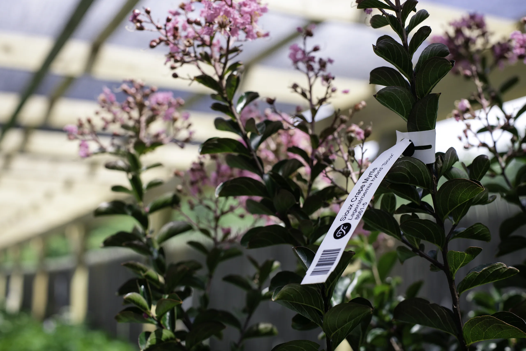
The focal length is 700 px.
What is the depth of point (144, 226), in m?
0.815
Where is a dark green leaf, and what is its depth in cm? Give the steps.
Position in the image: (425, 314)
Edge pixels: (396, 306), (454, 323)
Apparent size = √((454 − 396)² + (323 − 306)²) = 60 px
Real size ≈ 5.5 cm
Distance = focal length × real size ÷ apparent size = 700 × 5.5 ÷ 60 = 64.2 cm
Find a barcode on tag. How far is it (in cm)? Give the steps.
Position in the image: (325, 261)
Edge pixels: (314, 275), (337, 248)
Apparent size = √((337 − 314)² + (275 − 248)²) = 35 px
Real size ≈ 2.5 cm
Distance = focal length × real size ÷ apparent size = 700 × 2.5 ÷ 35 = 50.0 cm
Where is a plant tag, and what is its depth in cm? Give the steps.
Position in the image: (351, 214)
Edge pixels: (309, 283), (402, 139)
Apparent size = √((402 − 309)² + (283 − 139)²) = 171 px
Real size ≈ 13.0 cm
Distance = focal length × real size ÷ apparent size = 700 × 13.0 ÷ 171 = 53.2 cm
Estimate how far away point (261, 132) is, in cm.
75.2
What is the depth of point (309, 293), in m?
0.571
